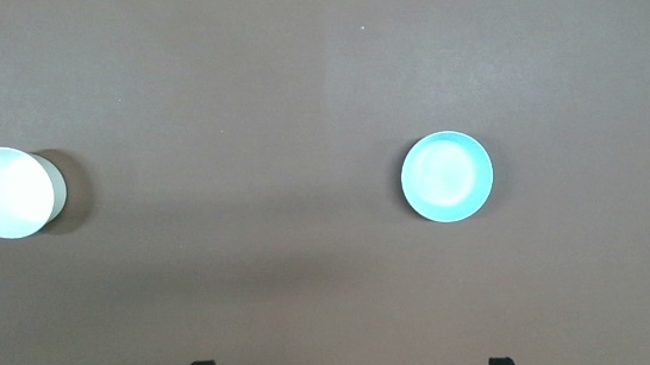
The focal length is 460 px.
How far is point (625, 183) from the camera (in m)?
0.648
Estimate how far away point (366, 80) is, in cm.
62.4
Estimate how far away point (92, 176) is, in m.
0.645
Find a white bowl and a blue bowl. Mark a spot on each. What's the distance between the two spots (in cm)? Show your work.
White bowl: at (22, 193), depth ≈ 61.6 cm
Blue bowl: at (448, 175), depth ≈ 62.8 cm
Difference across the image ≈ 57.7 cm
Depth difference = 62.8 - 61.6 = 1.2 cm
Total distance = √(difference across the image² + depth difference²) = √(57.7² + 1.2²) = 57.7 cm
